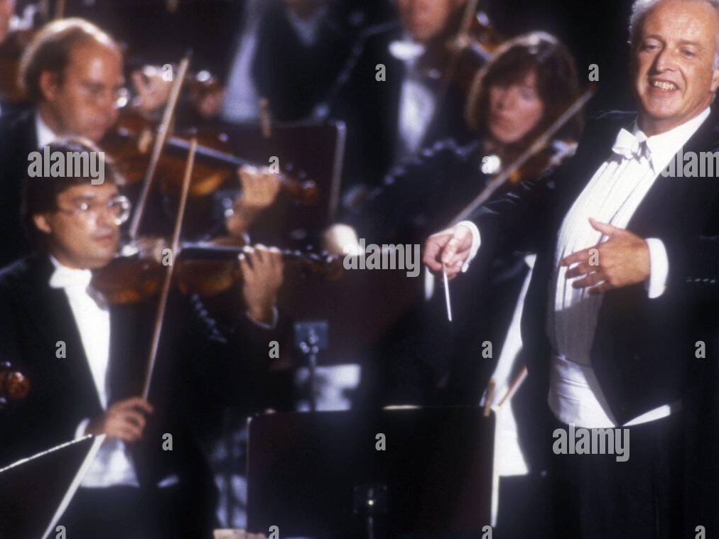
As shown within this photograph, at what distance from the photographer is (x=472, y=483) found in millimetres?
5489

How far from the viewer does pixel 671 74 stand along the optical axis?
5.41 m

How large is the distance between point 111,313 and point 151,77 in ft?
2.96

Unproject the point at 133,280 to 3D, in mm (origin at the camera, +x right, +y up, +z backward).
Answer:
(-627, -30, -6151)

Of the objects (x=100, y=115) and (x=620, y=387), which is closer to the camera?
(x=620, y=387)

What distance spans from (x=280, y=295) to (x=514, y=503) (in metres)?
0.86

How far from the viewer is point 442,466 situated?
5470 millimetres

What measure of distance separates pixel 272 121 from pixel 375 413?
5.06ft

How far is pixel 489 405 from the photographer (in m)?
5.88

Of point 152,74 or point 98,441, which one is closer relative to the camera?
point 98,441

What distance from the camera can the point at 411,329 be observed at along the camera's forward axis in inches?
244

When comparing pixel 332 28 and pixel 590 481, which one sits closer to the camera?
pixel 590 481

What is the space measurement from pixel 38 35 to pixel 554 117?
5.53ft

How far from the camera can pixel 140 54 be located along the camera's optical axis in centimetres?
678

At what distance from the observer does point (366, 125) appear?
672 centimetres

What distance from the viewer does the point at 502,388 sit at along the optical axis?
595 centimetres

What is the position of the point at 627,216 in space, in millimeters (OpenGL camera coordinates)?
(658, 131, -5433)

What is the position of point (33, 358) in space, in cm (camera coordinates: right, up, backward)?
(-89, -24, -608)

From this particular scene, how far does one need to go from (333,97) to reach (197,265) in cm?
91

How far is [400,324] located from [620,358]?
101 cm

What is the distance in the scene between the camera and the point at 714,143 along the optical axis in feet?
17.6
